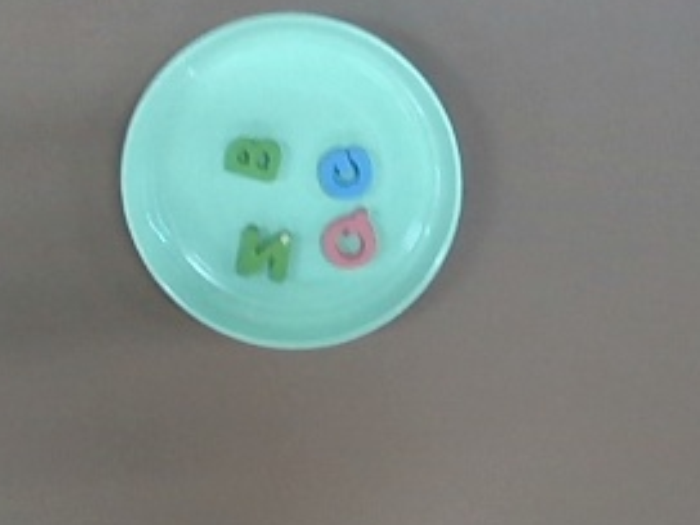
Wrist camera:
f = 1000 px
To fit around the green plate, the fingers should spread 7.7 in.
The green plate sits 23.5 in from the camera.
